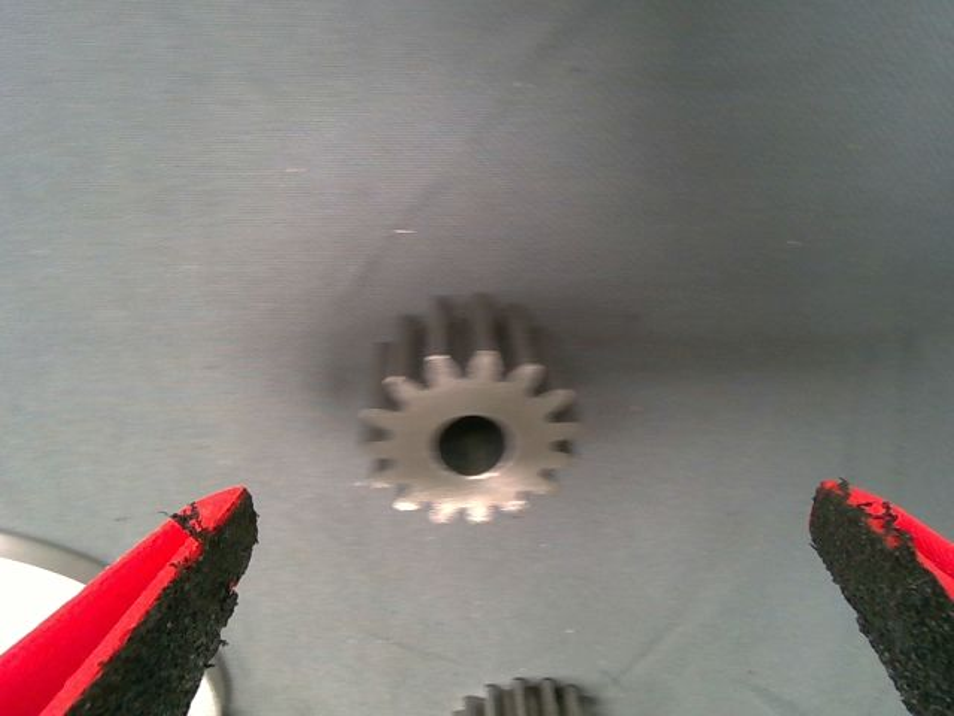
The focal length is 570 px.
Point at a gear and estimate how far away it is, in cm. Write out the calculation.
Pixel: (473, 437)
Edge pixels: (366, 422), (575, 397)
Size in pixels = sqrt((575 - 366)^2 + (422 - 397)^2) = 210 px
Actual size ≈ 3.9 cm
Depth = focal length * actual size / size in pixels = 570 * 3.9 / 210 = 10.6 cm
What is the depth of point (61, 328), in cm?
11.8
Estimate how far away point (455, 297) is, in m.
0.12
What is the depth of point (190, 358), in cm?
12.5
